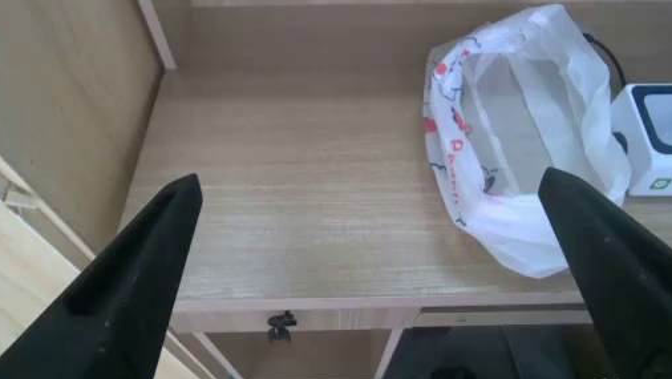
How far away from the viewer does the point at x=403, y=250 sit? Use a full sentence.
The z-distance from the camera to the point at x=403, y=250 is 42.7 cm.

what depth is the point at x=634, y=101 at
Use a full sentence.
The point at x=634, y=101 sits 46.7 cm from the camera.

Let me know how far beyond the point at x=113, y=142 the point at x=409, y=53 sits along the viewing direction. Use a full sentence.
Measured from the camera, the point at x=409, y=53 sits behind the point at x=113, y=142 by 13.7 cm.

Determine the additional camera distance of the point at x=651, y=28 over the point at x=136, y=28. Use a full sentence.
The point at x=651, y=28 sits deeper in the scene than the point at x=136, y=28, by 13.7 cm.

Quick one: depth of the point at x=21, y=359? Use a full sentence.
The point at x=21, y=359 sits 6.9 cm from the camera.

